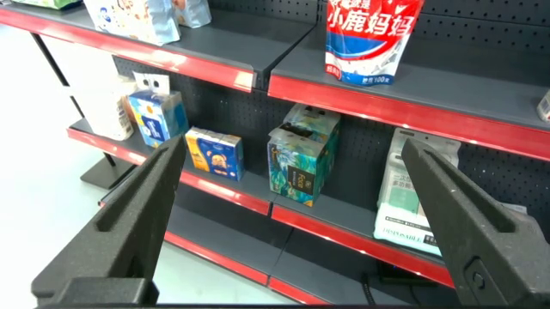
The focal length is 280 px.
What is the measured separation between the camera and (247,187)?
0.82m

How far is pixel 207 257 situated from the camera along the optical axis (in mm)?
1063

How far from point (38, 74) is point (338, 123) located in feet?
8.22

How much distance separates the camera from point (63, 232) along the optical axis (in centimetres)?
124.8

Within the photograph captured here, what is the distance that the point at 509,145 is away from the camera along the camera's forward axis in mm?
412

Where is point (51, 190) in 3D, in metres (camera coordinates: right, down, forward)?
(-1.134, 0.162, 1.423)

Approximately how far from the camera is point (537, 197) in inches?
29.30

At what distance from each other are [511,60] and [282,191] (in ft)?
1.90

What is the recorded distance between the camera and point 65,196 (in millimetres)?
1395

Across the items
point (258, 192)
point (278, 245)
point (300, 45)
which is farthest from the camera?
point (278, 245)

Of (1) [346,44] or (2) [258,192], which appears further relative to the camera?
(2) [258,192]

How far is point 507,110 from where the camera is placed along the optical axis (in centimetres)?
42.4

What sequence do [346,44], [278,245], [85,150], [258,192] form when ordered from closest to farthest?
[346,44] < [258,192] < [278,245] < [85,150]

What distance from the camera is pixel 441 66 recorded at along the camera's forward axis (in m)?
0.54

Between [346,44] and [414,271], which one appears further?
[414,271]

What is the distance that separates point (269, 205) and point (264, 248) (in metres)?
0.34

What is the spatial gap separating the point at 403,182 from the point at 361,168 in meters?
0.18

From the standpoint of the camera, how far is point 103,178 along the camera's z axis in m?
1.46

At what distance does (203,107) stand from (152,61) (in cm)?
45.1

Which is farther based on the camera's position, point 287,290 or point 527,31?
point 287,290

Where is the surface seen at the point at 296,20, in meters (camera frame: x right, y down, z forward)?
(0.058, -0.359, 0.726)

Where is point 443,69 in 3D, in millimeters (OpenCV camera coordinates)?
(317, -168, 527)

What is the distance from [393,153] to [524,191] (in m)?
0.37
